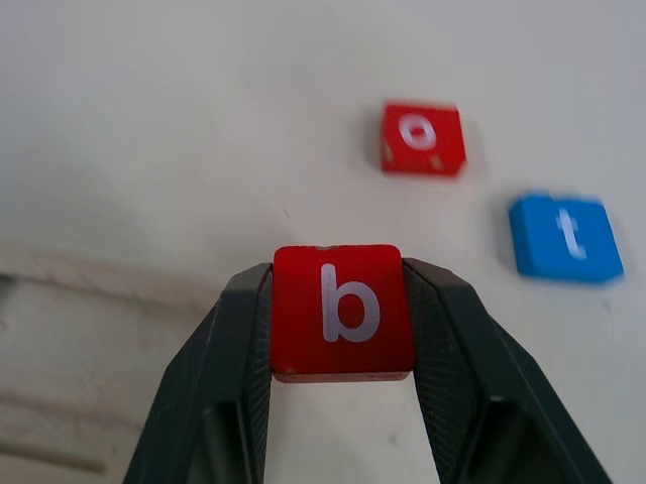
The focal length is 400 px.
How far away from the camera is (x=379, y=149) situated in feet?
0.55

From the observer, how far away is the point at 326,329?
9.1 centimetres

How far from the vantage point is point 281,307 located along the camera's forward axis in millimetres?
94

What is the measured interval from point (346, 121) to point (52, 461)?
159 millimetres

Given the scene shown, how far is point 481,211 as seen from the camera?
155mm

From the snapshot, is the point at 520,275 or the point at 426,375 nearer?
the point at 426,375

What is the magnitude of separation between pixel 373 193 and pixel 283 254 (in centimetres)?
6.9

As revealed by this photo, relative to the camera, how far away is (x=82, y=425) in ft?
0.38

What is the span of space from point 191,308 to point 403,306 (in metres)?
0.07

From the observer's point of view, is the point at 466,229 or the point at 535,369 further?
the point at 466,229

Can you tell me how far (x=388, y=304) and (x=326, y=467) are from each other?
0.05 meters

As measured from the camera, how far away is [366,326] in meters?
0.09

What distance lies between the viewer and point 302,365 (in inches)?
3.45

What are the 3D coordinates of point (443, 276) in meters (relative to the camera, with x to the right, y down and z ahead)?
(0.027, 0.008, 0.086)

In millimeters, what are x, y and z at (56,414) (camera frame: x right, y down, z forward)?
(-79, 52, 119)

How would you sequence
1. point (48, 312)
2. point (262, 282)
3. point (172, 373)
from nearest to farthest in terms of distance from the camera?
point (172, 373) → point (262, 282) → point (48, 312)

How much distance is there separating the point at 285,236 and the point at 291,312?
0.192 ft

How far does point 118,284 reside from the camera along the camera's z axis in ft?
0.45

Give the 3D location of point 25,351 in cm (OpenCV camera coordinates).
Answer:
(-9.5, 3.6, 12.8)

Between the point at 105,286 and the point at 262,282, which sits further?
the point at 105,286

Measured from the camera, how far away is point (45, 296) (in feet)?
0.44

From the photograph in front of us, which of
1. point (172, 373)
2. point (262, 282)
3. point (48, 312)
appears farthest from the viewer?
point (48, 312)

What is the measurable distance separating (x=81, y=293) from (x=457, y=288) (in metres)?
0.12
